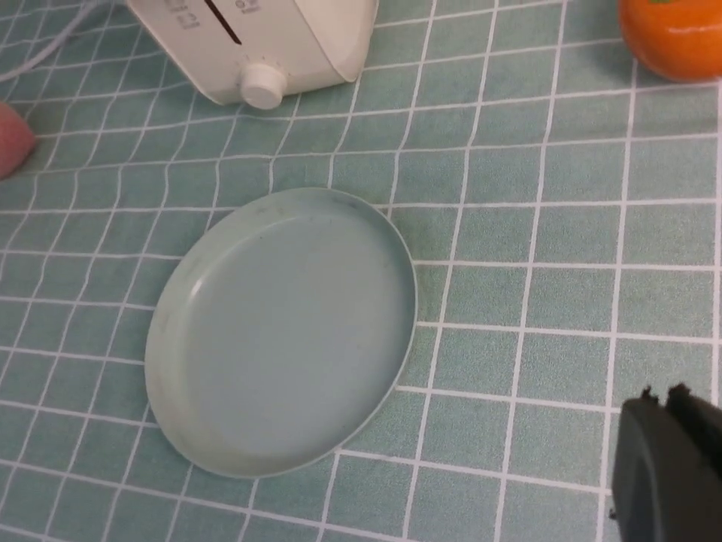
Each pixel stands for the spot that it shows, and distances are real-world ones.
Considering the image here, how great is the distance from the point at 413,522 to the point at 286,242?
0.21 meters

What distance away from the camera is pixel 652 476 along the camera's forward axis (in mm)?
85

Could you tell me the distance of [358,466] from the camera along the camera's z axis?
390 millimetres

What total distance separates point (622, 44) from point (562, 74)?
4.0cm

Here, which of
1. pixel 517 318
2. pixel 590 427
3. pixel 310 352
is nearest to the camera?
pixel 590 427

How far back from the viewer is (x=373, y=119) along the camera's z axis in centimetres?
50.3

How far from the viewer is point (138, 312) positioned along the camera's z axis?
20.61 inches

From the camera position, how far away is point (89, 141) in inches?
25.27

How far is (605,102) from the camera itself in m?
0.42

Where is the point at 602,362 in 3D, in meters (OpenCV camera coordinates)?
(0.127, 0.048, 0.355)

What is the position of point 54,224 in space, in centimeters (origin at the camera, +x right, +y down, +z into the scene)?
(-26.5, -4.0, 61.0)

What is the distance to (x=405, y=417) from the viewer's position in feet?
1.28

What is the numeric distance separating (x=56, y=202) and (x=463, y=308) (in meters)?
0.40

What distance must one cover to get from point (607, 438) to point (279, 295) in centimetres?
23.2

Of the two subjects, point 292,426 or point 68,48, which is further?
point 68,48

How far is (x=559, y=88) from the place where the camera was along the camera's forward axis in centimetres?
44.0

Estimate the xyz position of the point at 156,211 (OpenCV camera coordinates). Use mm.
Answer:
(-165, -48, 564)

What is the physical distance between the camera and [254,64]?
48.5 cm

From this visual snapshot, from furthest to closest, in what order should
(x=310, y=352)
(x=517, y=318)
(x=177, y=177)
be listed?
(x=177, y=177) → (x=310, y=352) → (x=517, y=318)

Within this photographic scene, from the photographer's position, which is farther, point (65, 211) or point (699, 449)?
point (65, 211)

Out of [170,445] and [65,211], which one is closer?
[170,445]

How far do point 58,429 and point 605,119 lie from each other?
43.1cm

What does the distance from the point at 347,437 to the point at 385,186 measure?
0.579 ft
